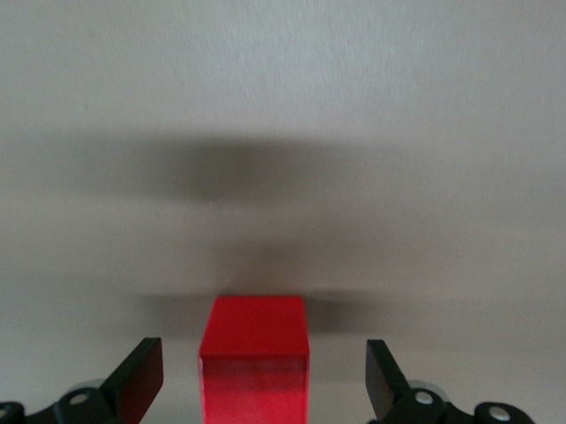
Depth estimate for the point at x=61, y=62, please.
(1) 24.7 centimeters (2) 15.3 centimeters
2
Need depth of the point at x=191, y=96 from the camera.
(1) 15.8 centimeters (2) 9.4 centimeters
1
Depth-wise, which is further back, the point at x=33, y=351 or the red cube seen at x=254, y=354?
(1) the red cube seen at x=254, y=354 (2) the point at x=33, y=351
2
